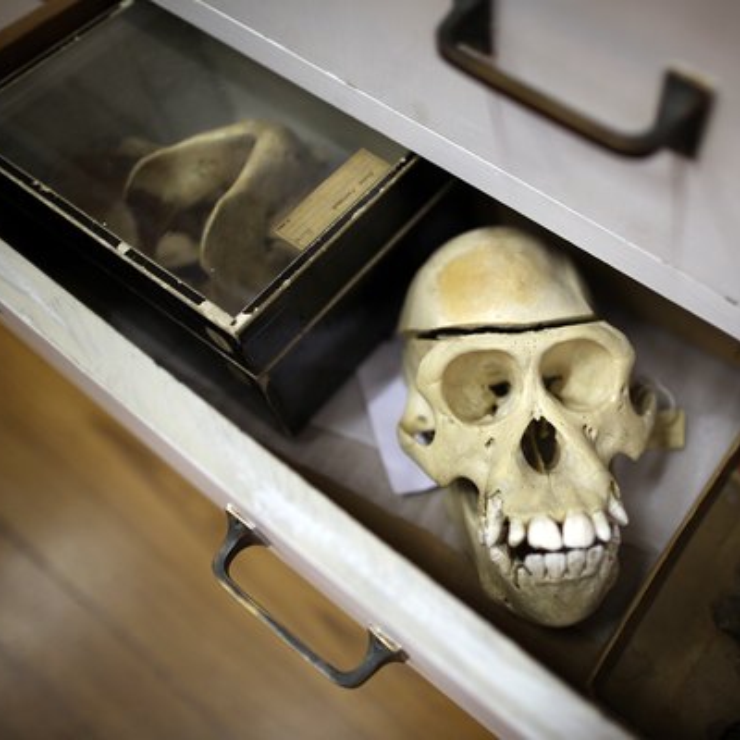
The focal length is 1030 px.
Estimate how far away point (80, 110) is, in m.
0.573
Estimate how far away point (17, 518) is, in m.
0.546
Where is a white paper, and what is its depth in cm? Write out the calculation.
Location: (389, 415)
Opposite edges: (376, 348), (406, 493)
Apparent size = √((406 − 376)² + (493 − 348)²) = 148 px
True size ≈ 9.2 cm
Distance = focal length × true size ÷ apparent size = 1030 × 9.2 ÷ 148 = 64.0 cm
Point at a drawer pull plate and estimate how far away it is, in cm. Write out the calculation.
Location: (333, 674)
Opposite edges: (219, 548), (370, 676)
Apparent size = √((370 − 219)² + (676 − 548)²) = 198 px
True size ≈ 8.2 cm
Distance = focal length × true size ÷ apparent size = 1030 × 8.2 ÷ 198 = 42.7 cm
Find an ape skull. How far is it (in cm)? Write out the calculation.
Location: (524, 417)
Opposite edges: (476, 232), (568, 624)
Apparent size = √((568 − 476)² + (624 − 232)²) = 403 px
True size ≈ 20.2 cm
Distance = focal length × true size ÷ apparent size = 1030 × 20.2 ÷ 403 = 51.6 cm
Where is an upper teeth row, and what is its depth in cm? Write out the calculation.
Location: (552, 530)
Opposite edges: (481, 531), (626, 522)
Apparent size = √((626 − 481)² + (531 − 522)²) = 145 px
True size ≈ 6.9 cm
Distance = focal length × true size ÷ apparent size = 1030 × 6.9 ÷ 145 = 49.0 cm
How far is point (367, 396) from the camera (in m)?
0.646
